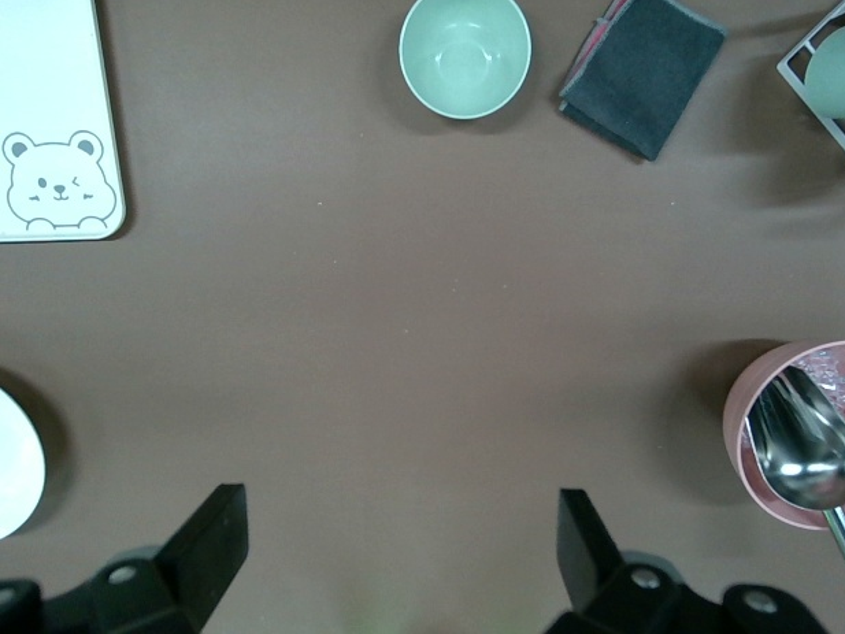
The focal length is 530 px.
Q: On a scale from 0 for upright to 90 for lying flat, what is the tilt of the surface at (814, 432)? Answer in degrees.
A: 70°
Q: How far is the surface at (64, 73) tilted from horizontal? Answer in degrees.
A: 1°
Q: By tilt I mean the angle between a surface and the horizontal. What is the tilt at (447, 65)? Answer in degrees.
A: 8°
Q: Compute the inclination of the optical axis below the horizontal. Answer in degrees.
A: 78°
